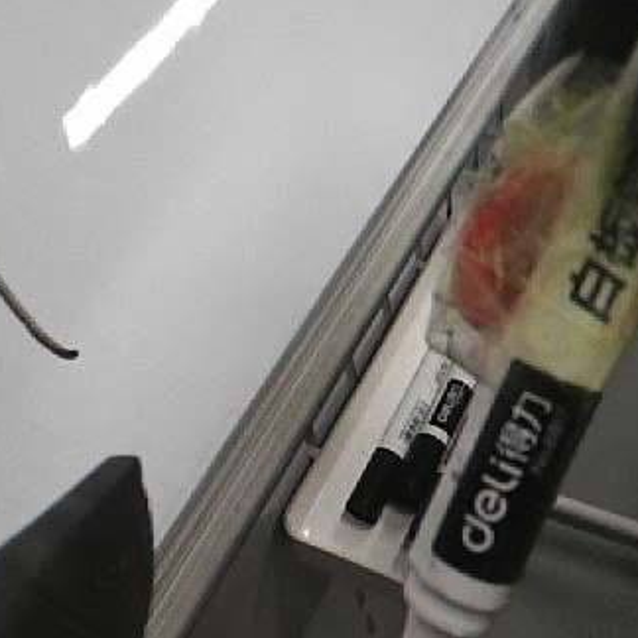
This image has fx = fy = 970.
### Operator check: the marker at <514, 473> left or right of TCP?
The answer is right.

